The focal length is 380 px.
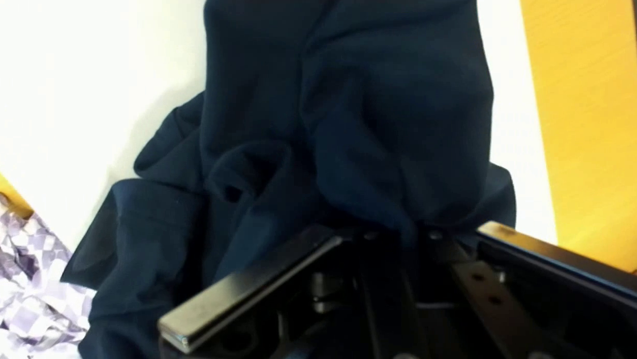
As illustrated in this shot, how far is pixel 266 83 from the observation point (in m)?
0.155

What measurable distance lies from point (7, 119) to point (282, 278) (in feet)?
0.501

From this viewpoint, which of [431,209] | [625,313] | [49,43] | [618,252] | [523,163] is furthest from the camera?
[618,252]

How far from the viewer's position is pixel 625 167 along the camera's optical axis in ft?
1.502

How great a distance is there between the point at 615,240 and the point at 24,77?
0.631 meters

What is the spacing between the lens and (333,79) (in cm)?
14.8

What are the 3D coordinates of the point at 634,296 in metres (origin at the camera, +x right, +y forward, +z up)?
(0.076, 0.091, -0.028)

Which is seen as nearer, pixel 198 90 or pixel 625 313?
pixel 625 313

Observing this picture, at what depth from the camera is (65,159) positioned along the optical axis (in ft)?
0.580

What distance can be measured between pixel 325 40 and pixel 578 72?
0.371m

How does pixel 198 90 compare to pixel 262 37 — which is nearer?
pixel 262 37

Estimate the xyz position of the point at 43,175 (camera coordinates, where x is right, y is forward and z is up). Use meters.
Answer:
(-0.128, 0.177, 0.002)

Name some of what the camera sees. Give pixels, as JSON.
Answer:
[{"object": "navy garment", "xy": [350, 124]}]

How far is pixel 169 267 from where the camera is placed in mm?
146

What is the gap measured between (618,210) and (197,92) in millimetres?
537

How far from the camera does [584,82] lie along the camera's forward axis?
403 mm

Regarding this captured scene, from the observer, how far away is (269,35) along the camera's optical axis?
5.91 inches

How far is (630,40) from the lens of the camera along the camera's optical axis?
39.5cm
